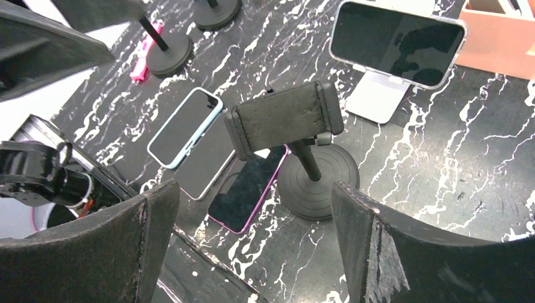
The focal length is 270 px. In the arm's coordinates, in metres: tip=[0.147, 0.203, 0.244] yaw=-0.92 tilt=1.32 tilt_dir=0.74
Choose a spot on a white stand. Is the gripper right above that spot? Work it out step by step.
White stand: at (372, 102)
Where the gripper would land: (320, 239)
Gap right in the image: about 0.093 m
Gap up in the image: about 0.185 m
Image right, in the arm's axes = (cos(yaw), sin(yaw)) = (cos(-0.92), sin(-0.92)) = (0.606, -0.796)
Image up, in the arm's axes = (-sin(yaw), cos(yaw)) = (0.796, 0.606)
Move = gap right * image right + gap up * image up = 0.093 * (0.606, -0.796) + 0.185 * (0.796, 0.606) = (0.204, 0.038) m
Target = tip + move = (0.147, 0.203) + (0.204, 0.038) = (0.351, 0.241) m
Length of the move = sqrt(0.204^2 + 0.038^2) = 0.208 m
Lined up (within 0.02 m)? 0.208 >= 0.02, so no
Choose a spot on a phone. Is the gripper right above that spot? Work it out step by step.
Phone: at (199, 108)
Where the gripper would land: (320, 239)
Gap right in the image: about -0.192 m
Gap up in the image: about 0.233 m
Image right, in the arm's axes = (cos(yaw), sin(yaw)) = (cos(-0.92), sin(-0.92)) = (0.606, -0.796)
Image up, in the arm's axes = (-sin(yaw), cos(yaw)) = (0.796, 0.606)
Move = gap right * image right + gap up * image up = -0.192 * (0.606, -0.796) + 0.233 * (0.796, 0.606) = (0.069, 0.294) m
Target = tip + move = (0.147, 0.203) + (0.069, 0.294) = (0.216, 0.497) m
Length of the move = sqrt(0.069^2 + 0.294^2) = 0.302 m
Lined up (within 0.02 m)? 0.302 >= 0.02, so no
